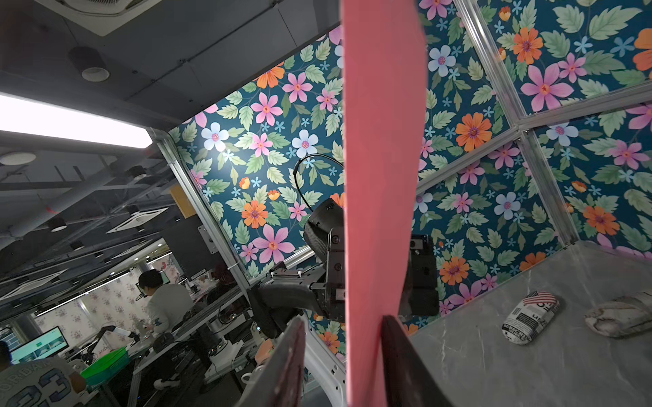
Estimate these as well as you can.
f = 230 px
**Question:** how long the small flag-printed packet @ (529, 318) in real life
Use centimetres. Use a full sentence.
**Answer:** At full length, the small flag-printed packet @ (529, 318) measures close to 16.7 centimetres.

